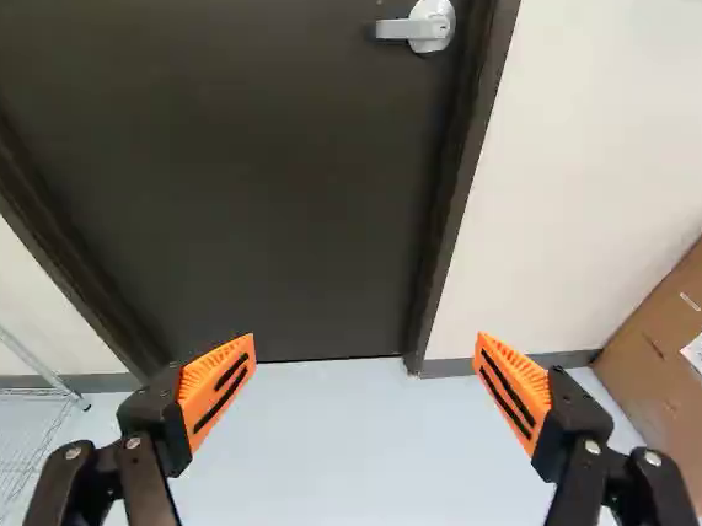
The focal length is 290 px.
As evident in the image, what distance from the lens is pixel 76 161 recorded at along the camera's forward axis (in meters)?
0.63

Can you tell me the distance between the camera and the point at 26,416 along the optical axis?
91.8 cm

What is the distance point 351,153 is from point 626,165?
0.60 m

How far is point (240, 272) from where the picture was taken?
0.83m

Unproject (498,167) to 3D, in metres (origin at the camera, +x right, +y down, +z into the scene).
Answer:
(0.318, -0.205, 0.632)

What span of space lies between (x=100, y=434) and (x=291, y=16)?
1226 millimetres

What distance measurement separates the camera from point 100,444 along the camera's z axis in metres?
0.86

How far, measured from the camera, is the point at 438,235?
0.72 metres

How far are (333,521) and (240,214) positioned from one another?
79.8 centimetres

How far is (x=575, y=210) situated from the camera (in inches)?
27.22

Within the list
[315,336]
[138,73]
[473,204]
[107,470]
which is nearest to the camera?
[107,470]

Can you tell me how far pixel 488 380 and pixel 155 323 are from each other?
1.07 m

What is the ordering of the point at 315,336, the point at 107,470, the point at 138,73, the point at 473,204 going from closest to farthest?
the point at 107,470 → the point at 138,73 → the point at 473,204 → the point at 315,336

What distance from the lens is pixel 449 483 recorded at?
76.0cm

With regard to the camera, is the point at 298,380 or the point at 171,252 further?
the point at 298,380

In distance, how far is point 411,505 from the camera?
2.370ft

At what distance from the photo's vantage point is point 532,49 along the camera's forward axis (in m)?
0.49

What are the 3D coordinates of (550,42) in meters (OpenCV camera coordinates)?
(0.330, -0.366, 0.483)

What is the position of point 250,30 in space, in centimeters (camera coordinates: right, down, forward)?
(-17.3, -39.9, 51.4)

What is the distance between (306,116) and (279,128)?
0.201ft

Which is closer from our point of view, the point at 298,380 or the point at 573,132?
the point at 573,132

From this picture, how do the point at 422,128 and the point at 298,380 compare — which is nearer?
the point at 422,128

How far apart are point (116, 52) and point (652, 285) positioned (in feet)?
4.60
